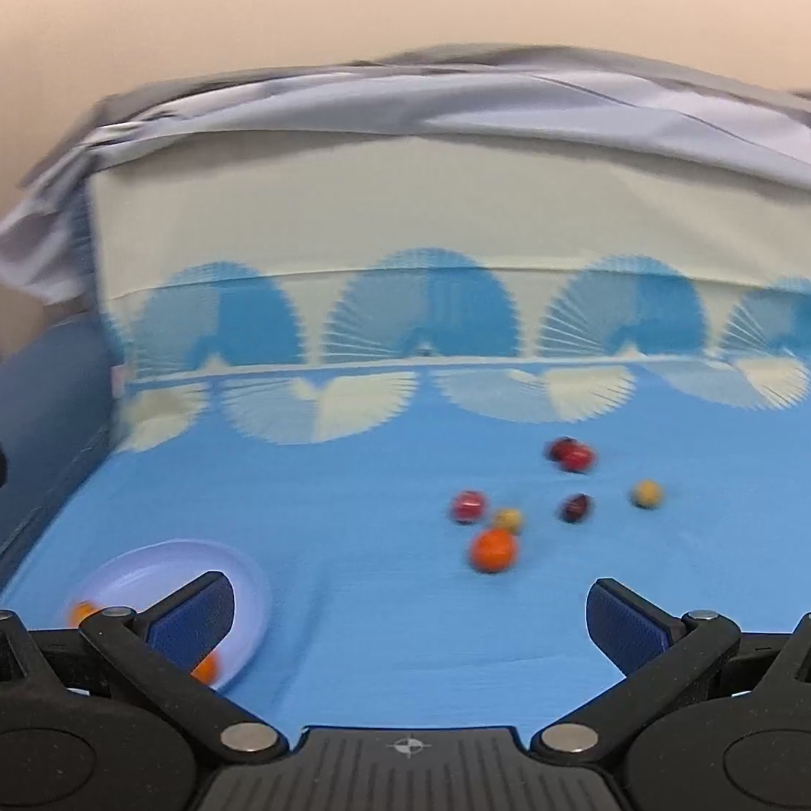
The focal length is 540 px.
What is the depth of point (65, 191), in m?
0.660
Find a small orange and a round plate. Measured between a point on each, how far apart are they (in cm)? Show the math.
Small orange: pixel (494, 550), depth ≈ 44.5 cm
Round plate: pixel (150, 573), depth ≈ 46.2 cm
Difference across the image ≈ 31.7 cm
Depth difference = 46.2 - 44.5 = 1.7 cm
Distance = sqrt(difference across the image^2 + depth difference^2) = sqrt(31.7^2 + 1.7^2) = 31.7 cm
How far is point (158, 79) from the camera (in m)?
0.717
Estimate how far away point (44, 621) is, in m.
0.409
